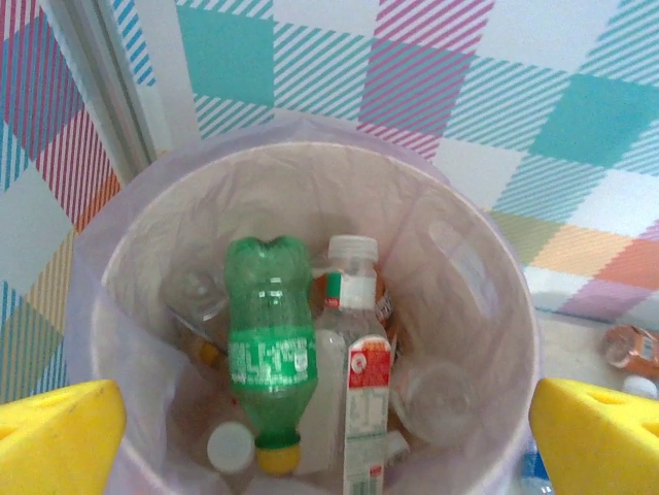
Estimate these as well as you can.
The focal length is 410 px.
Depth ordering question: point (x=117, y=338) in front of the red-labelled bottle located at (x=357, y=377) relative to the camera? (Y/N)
Y

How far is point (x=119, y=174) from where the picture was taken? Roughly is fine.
That's 48 cm.

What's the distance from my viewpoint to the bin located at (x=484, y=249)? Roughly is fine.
Its depth is about 29 cm.

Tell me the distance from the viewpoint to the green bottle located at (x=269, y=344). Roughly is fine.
26 cm or so.

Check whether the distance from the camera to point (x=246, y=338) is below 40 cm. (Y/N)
Y

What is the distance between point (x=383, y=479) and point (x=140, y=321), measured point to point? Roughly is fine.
roughly 21 cm

